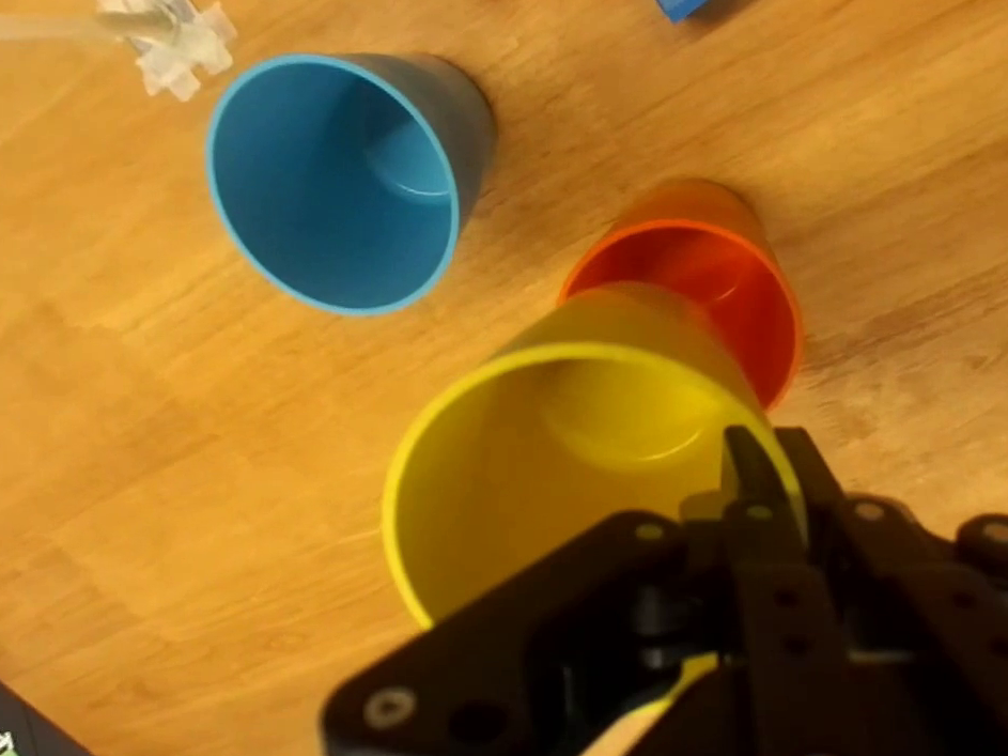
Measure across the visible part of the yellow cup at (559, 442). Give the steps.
Physical size ≈ 7.2 cm
Edges: (384, 494), (750, 387)
Apparent size = √((750 - 384)² + (494 - 387)²) = 381 px
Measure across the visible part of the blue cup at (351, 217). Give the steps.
Physical size ≈ 7.9 cm
Edges: (351, 55), (351, 314)
Apparent size = 314 - 55 = 259 px
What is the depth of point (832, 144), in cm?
28.8
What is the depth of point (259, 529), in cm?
42.9
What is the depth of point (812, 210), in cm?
30.1
